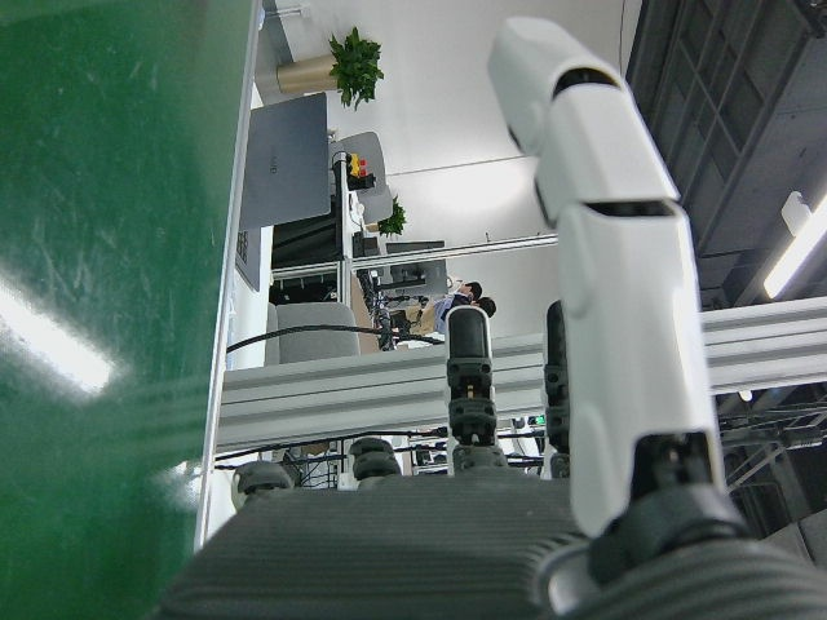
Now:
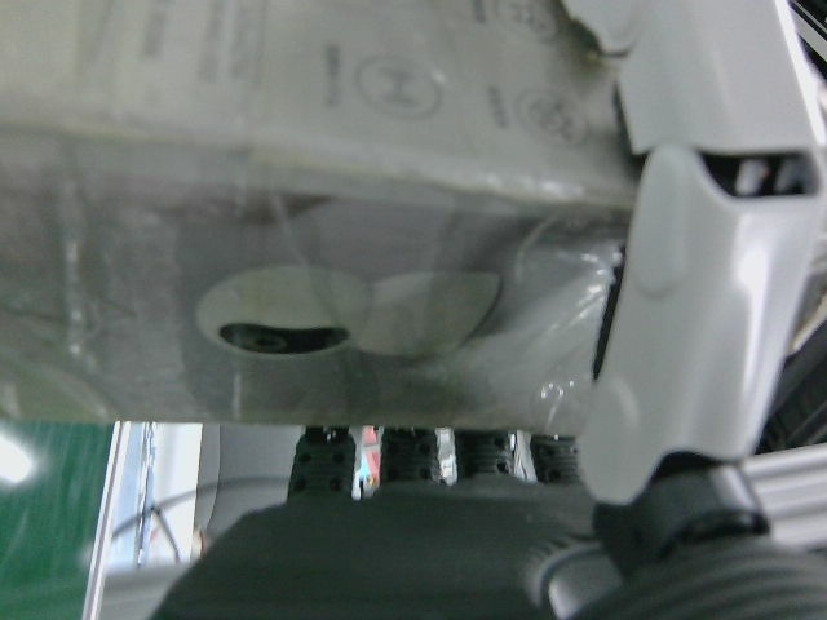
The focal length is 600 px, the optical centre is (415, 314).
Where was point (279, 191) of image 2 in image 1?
out of view
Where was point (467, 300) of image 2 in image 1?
out of view
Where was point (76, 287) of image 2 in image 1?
out of view
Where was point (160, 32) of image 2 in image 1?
out of view
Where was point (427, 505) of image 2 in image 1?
on the gripper
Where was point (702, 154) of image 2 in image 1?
moved
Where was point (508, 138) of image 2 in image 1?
out of view
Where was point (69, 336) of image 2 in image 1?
out of view
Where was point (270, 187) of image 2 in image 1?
out of view
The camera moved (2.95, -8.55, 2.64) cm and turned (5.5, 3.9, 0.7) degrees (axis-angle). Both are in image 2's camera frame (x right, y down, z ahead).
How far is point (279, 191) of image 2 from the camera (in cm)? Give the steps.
Match in image 1: out of view, so can't triangulate
Depth ≈ 8.4 cm
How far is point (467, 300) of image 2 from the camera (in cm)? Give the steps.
Match in image 1: out of view, so can't triangulate
Depth ≈ 10.5 cm
